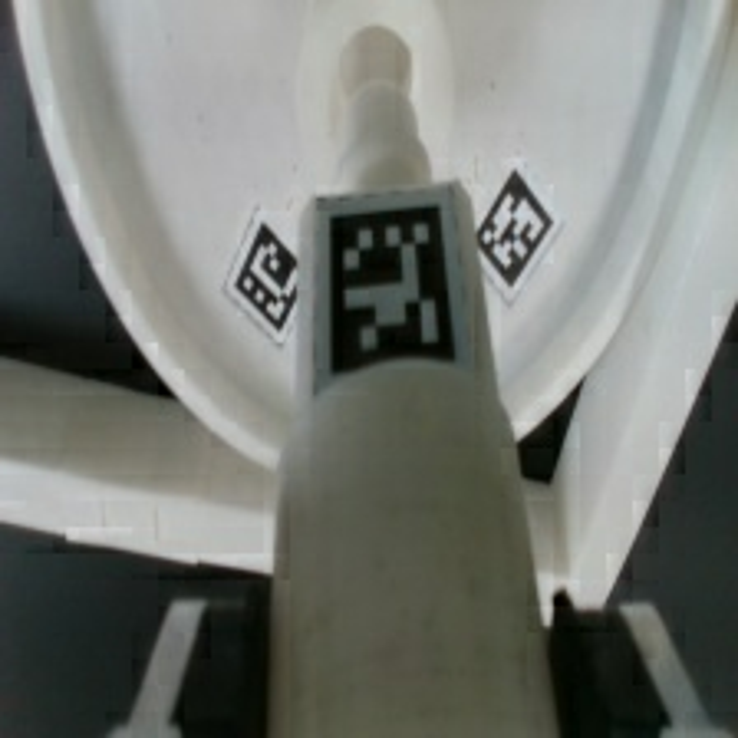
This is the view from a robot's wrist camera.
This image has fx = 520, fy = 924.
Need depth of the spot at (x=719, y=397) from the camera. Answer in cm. 22.0 cm
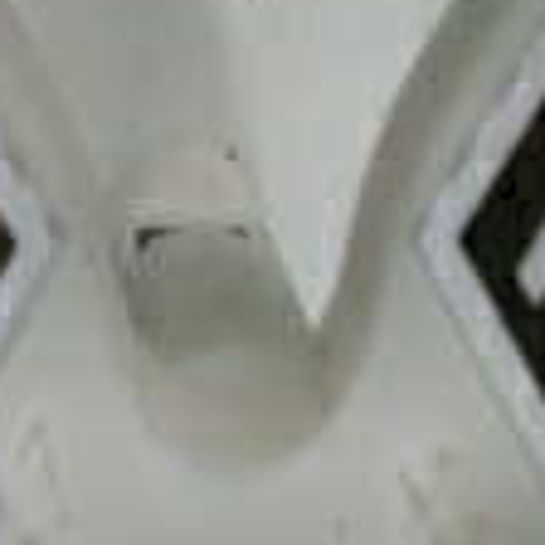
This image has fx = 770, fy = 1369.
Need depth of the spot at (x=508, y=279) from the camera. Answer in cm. 6.6 cm
